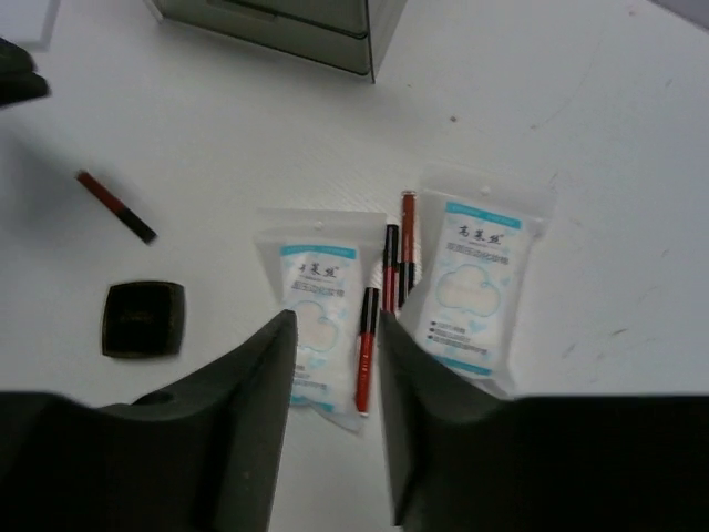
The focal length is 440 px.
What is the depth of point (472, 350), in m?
0.317
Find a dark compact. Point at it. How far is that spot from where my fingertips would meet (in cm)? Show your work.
Where the fingertips would meet: pixel (336, 320), depth ≈ 14.9 cm
Dark compact: pixel (144, 315), depth ≈ 36.7 cm
Ahead = object depth - fingertip depth = 36.7 - 14.9 = 21.8 cm
Right of the fingertips ≈ -17.2 cm
Down from the fingertips ≈ 2.0 cm
Distance = √(ahead² + right² + down²) = √(21.8² + (-17.2)² + 2.0²) = 27.8 cm
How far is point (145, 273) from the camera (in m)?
0.396
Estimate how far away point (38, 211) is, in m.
0.422
